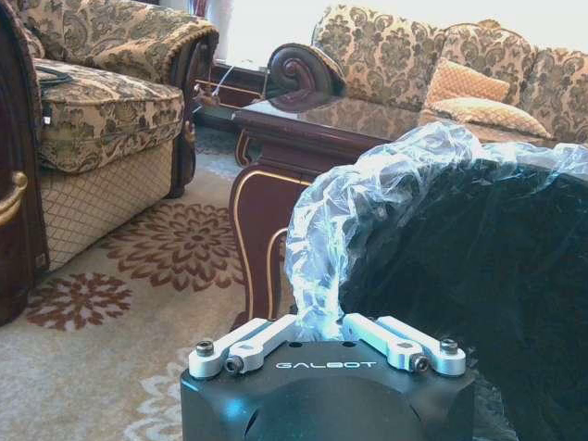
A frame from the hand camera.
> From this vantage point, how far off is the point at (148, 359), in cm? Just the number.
73.9
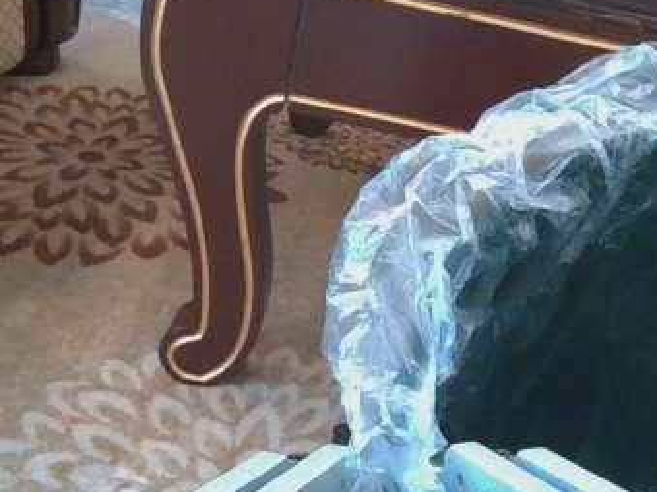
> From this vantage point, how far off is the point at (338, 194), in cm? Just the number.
119.5
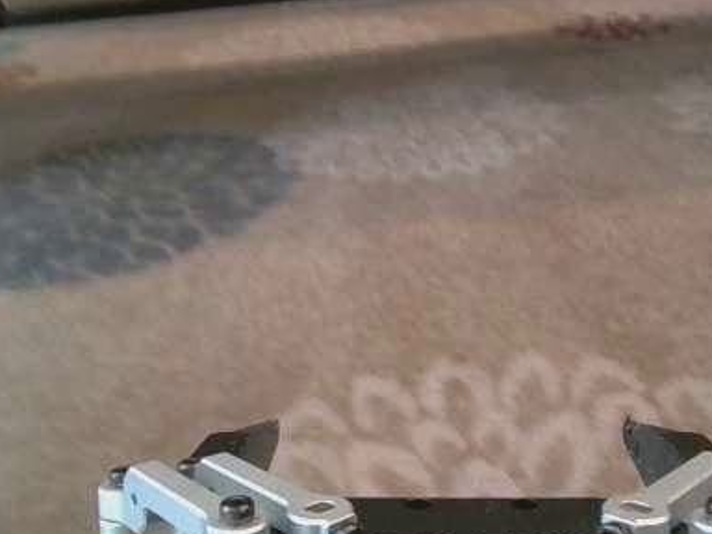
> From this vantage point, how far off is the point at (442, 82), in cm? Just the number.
99.6
